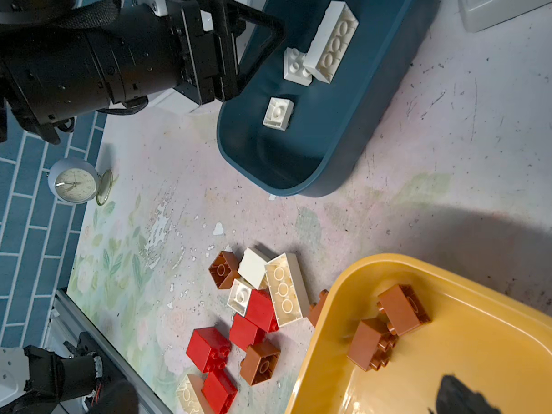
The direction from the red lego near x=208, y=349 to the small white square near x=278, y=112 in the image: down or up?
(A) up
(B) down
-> (A)
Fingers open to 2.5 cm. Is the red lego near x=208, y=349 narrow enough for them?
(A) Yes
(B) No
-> (B)
